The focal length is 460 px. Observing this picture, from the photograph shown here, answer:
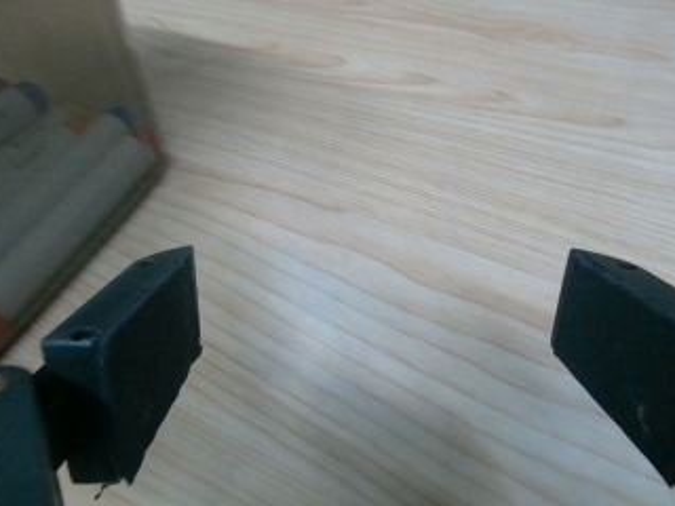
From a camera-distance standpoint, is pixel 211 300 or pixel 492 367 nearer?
pixel 492 367

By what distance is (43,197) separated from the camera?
0.523 feet

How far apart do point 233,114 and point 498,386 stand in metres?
0.166

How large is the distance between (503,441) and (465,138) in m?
0.125

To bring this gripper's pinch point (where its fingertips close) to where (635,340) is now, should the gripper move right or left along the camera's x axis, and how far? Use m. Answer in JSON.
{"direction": "right", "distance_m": 0.041}

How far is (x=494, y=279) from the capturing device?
15.4cm

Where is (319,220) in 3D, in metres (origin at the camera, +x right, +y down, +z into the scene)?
(-0.007, -0.012, 0.174)

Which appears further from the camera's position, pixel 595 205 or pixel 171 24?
pixel 171 24

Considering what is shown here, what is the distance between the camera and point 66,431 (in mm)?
63

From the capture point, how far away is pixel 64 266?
16.4cm

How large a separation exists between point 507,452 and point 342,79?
183 mm

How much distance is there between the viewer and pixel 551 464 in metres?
0.119

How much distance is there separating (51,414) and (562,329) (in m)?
0.090

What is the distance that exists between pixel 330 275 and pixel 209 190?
6.7cm

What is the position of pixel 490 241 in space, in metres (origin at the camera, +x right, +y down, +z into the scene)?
(0.054, -0.004, 0.163)

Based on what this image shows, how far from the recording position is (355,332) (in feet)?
0.477

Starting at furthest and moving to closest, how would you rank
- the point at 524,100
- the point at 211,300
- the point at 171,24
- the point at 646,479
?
the point at 171,24 → the point at 524,100 → the point at 211,300 → the point at 646,479

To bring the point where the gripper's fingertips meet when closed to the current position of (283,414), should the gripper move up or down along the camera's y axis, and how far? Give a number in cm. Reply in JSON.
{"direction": "down", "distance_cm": 4.0}

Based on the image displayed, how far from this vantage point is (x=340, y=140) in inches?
7.93

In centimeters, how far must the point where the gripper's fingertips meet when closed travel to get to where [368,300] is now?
4.1

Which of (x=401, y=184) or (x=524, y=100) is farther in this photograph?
(x=524, y=100)

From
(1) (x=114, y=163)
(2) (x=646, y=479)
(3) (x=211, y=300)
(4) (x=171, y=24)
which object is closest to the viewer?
(2) (x=646, y=479)

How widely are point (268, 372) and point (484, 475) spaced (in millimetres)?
66

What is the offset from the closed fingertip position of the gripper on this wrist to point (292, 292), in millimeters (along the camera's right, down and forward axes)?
(-23, 7, 43)

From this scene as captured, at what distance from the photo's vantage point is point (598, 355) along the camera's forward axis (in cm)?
8.3

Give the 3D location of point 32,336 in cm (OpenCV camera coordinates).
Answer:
(-10.3, 2.8, 15.2)

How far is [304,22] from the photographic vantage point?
0.269 metres
